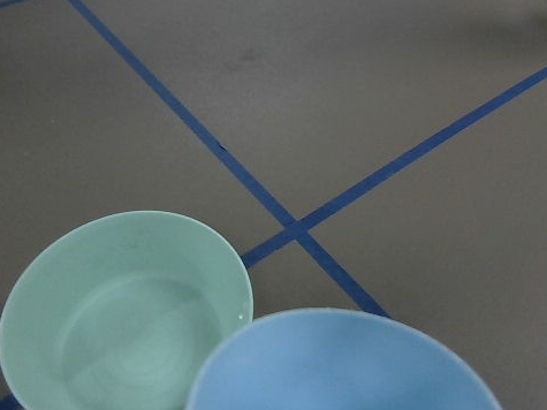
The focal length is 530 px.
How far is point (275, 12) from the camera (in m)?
0.543
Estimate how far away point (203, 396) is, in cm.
17.2
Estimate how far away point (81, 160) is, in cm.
39.1
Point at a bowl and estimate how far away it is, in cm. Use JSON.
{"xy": [317, 378], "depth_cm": 19.5}
